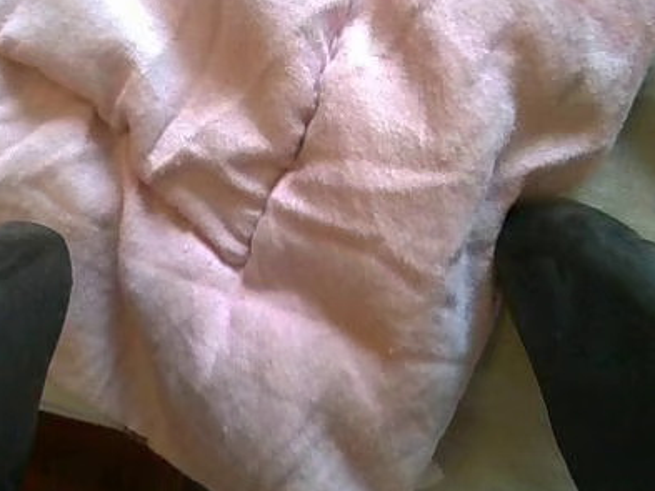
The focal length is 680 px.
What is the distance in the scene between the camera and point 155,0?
0.105m

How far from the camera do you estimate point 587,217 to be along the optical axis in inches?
3.45

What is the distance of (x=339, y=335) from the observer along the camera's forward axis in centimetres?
9.6

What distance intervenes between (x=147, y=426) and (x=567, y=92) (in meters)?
0.082

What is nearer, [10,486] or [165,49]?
[10,486]

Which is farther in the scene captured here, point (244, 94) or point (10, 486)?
point (244, 94)

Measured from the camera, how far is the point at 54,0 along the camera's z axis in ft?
0.346

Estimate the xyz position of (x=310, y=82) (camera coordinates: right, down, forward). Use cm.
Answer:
(-0.3, -2.4, 10.0)

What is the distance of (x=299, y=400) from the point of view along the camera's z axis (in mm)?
94

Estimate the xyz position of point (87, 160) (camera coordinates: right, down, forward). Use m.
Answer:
(-0.041, -0.014, 0.110)

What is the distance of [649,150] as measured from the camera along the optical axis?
0.101 meters

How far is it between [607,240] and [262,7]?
59 millimetres

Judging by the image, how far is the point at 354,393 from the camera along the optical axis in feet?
0.307

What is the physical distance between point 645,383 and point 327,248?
4.3cm

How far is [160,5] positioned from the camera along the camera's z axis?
0.105 m

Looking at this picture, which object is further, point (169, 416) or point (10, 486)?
point (169, 416)

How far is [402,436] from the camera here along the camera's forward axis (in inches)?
3.68

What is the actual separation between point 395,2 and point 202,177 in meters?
0.037

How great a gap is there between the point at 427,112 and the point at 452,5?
0.049 feet

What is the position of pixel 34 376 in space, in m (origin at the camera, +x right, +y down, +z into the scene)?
(-0.038, 0.017, 0.081)

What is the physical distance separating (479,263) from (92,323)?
0.202 ft
